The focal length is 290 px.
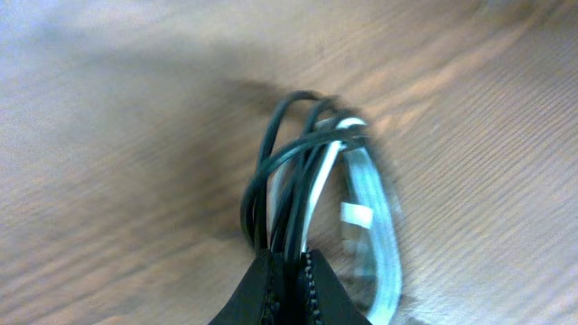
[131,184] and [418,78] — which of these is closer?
[131,184]

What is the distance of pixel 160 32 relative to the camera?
0.865ft

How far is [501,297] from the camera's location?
202 mm

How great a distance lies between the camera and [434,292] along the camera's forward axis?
7.98 inches

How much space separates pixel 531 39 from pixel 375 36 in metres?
0.14

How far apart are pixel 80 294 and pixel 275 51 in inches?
9.35

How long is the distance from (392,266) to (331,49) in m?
0.18

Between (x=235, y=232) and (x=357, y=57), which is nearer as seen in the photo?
(x=235, y=232)

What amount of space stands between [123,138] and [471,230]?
0.911ft

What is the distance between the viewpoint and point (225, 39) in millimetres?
261

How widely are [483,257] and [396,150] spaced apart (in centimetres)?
9.8

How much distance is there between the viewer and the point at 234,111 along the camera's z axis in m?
0.24

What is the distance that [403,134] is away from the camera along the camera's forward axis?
0.775ft

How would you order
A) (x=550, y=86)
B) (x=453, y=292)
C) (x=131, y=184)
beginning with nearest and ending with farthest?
1. (x=453, y=292)
2. (x=131, y=184)
3. (x=550, y=86)

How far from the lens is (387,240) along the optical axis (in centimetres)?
21.2

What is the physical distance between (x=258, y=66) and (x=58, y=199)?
7.41 inches

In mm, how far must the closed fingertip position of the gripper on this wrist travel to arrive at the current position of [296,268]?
3

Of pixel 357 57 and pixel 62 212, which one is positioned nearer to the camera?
pixel 62 212

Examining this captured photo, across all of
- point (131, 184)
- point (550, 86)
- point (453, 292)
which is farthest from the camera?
point (550, 86)

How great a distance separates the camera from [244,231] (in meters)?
0.21

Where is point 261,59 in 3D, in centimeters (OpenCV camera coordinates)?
(-2.6, -9.1, 25.6)

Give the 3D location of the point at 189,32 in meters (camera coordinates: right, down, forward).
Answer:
(-0.092, -0.117, 0.263)

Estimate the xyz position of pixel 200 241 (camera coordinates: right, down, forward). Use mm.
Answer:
(-65, 57, 211)

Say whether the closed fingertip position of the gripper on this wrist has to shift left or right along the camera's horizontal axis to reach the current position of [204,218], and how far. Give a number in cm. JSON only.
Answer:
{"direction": "left", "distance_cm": 6.3}

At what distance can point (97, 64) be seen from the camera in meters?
0.25

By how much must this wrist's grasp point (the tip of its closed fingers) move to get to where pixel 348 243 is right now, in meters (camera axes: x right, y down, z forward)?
(0.042, 0.024, 0.116)

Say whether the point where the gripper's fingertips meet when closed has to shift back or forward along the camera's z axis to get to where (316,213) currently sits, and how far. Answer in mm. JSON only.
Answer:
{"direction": "forward", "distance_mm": 122}
